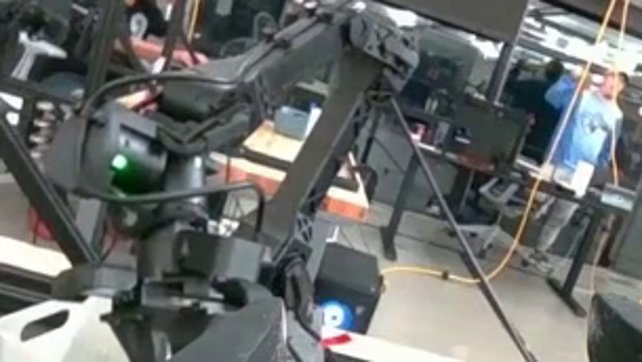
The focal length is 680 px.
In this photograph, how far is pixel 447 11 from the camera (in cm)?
394.3

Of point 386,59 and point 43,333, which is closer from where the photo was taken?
point 43,333

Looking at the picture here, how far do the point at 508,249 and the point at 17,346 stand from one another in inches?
166.51

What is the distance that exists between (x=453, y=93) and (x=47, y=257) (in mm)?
3363

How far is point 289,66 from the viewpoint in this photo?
629 millimetres

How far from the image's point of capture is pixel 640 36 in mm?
4255

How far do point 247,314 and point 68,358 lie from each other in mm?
606

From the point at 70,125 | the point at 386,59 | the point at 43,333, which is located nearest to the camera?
the point at 70,125

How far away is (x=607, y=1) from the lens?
13.761 feet

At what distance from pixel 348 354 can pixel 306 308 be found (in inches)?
6.33

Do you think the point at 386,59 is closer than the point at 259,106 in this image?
No

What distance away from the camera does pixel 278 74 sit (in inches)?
24.51

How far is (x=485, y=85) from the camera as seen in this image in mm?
4045

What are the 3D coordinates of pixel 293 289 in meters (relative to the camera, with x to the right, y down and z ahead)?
(-0.026, 0.113, 0.715)

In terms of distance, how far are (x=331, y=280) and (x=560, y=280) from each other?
2.74 meters

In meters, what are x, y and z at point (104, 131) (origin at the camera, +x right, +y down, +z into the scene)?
(-0.160, -0.036, 0.530)

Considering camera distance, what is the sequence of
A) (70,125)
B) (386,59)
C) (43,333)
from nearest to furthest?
1. (70,125)
2. (43,333)
3. (386,59)

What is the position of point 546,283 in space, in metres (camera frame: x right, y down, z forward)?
(1.623, 0.732, 4.760)

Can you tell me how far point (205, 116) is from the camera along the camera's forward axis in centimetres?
58.5

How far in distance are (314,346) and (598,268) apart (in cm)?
426.9

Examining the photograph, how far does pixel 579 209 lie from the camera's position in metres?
4.32

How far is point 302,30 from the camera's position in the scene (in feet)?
2.13
